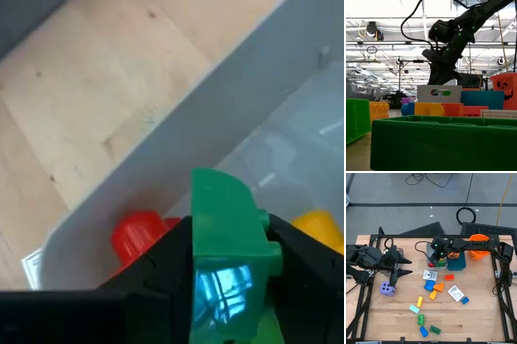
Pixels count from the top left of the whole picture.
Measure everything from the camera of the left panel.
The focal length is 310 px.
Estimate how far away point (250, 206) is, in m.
0.093
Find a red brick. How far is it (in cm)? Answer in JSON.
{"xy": [141, 235], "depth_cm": 13.5}
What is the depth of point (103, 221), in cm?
13.9
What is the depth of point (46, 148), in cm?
22.8
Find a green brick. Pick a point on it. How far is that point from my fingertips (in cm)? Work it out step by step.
Where the fingertips would meet: pixel (227, 226), depth: about 10.9 cm
Green brick: pixel (223, 250), depth: about 7.4 cm
Ahead = object depth - fingertip depth = 7.4 - 10.9 = -3.5 cm
Right of the fingertips: about -0.4 cm
Down from the fingertips: about 0.0 cm
Straight-line distance = sqrt(ahead^2 + right^2 + down^2) = sqrt((-3.5)^2 + (-0.4)^2 + 0.0^2) = 3.5 cm
